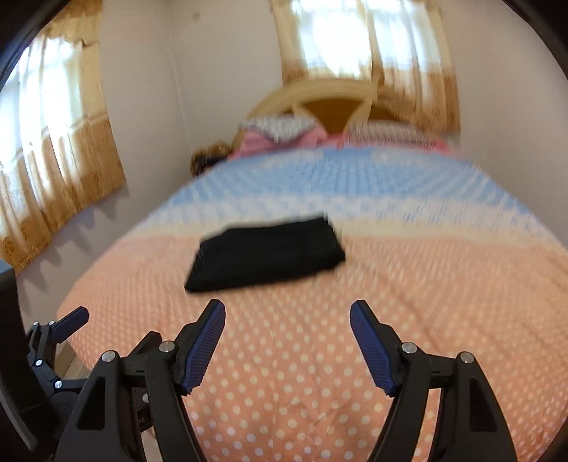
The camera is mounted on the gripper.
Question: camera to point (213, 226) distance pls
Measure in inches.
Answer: 22.9 inches

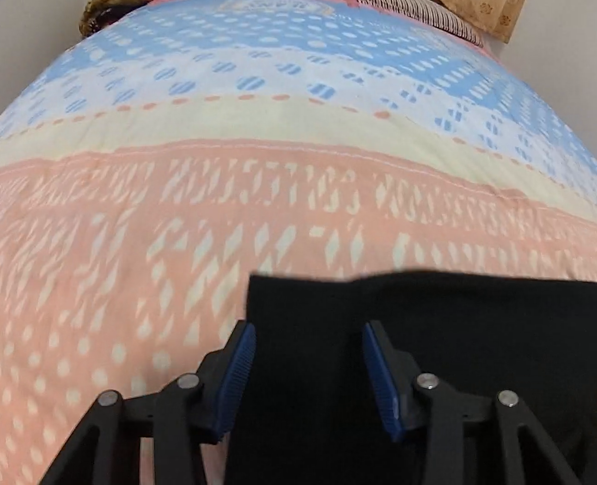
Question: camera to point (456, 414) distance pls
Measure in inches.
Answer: 2.2 inches

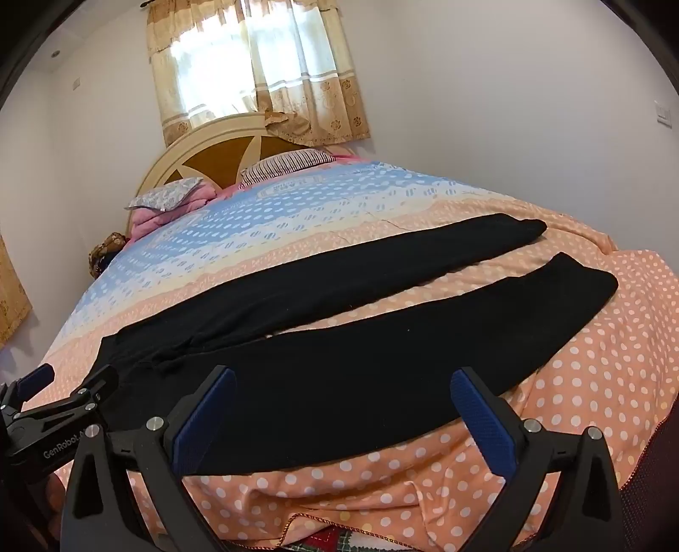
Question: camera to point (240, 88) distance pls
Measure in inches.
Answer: 53.2 inches

